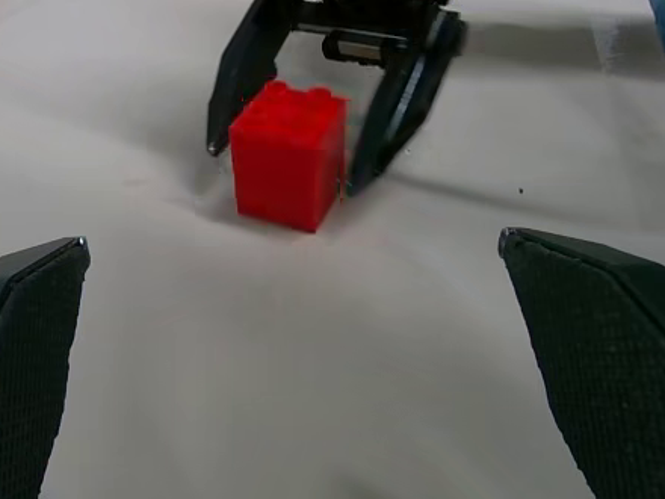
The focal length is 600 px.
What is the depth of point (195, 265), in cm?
20.3
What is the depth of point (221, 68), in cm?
23.2
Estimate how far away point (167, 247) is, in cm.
21.1
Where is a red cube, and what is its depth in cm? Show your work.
Position in the image: (289, 135)
Opposite edges: (275, 221), (295, 91)
Span in pixels = sqrt((295 - 275)^2 + (221 - 91)^2) = 132 px
True span ≈ 4.6 cm
Depth = focal length * true span / span in pixels = 600 * 4.6 / 132 = 20.9 cm
